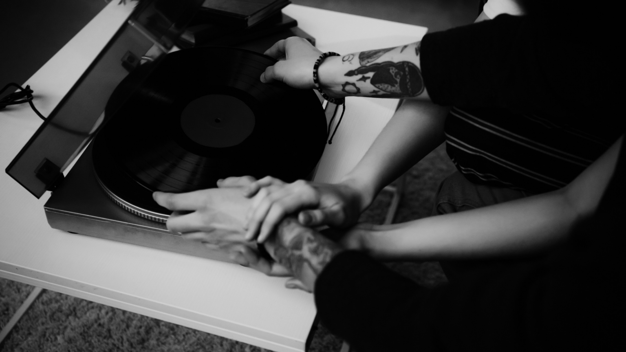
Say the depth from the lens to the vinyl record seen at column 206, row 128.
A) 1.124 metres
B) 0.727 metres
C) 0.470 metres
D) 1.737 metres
B) 0.727 metres

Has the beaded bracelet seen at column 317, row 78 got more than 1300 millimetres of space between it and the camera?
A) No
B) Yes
A) No

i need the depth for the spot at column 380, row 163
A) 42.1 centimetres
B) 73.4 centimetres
B) 73.4 centimetres

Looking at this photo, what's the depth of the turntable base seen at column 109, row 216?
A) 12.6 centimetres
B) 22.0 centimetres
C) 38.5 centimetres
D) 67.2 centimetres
D) 67.2 centimetres

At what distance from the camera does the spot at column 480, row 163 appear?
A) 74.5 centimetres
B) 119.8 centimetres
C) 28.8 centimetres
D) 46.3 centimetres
A) 74.5 centimetres

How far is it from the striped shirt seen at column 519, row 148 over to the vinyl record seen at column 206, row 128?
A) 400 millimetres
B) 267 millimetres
A) 400 millimetres

